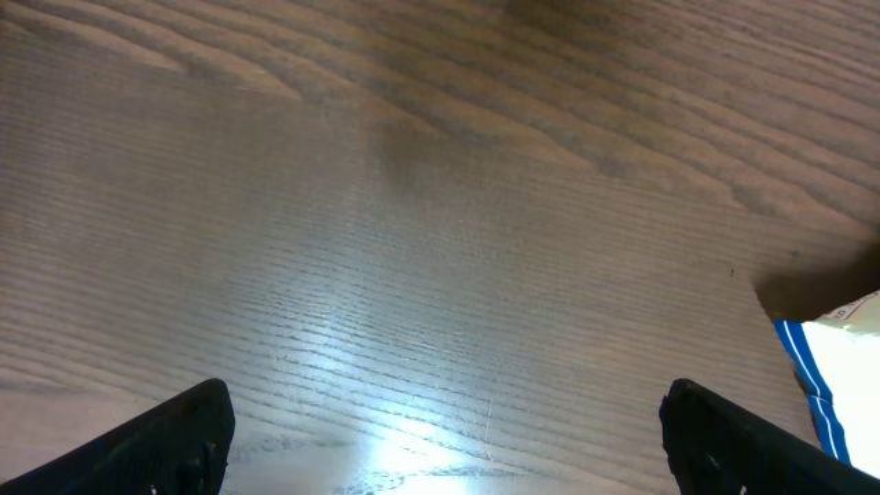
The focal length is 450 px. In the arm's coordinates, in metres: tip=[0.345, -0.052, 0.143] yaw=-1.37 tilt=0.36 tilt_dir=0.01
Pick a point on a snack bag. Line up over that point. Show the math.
Snack bag: at (832, 344)
Where the gripper would land: (421, 281)
Error right in the image ~ 0.242 m
Error up in the image ~ -0.037 m
Image right, in the arm's axes = (cos(yaw), sin(yaw)) = (cos(-1.37), sin(-1.37)) = (0.199, -0.980)
Image up, in the arm's axes = (-sin(yaw), cos(yaw)) = (0.980, 0.199)
Move = error right * image right + error up * image up = 0.242 * (0.199, -0.980) + (-0.037) * (0.980, 0.199) = (0.012, -0.245) m
New position = tip + move = (0.345, -0.052) + (0.012, -0.245) = (0.357, -0.297) m
Distance to move = sqrt(0.012**2 + (-0.245)**2) = 0.245 m
Lined up to begin with (within 0.02 m)? 0.245 >= 0.02, so no
